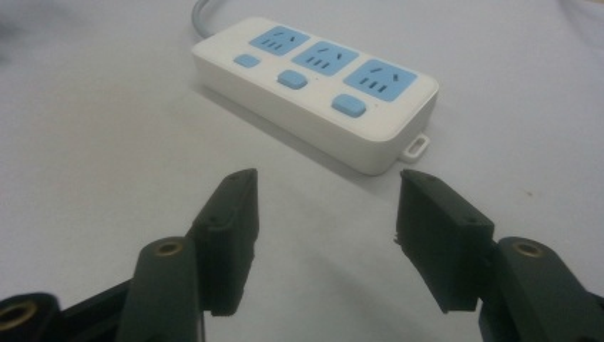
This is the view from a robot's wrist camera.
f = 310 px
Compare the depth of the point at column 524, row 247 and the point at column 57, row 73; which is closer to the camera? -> point at column 524, row 247
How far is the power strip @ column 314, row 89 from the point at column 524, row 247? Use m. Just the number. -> 0.141
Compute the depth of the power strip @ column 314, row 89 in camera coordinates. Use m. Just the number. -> 0.185
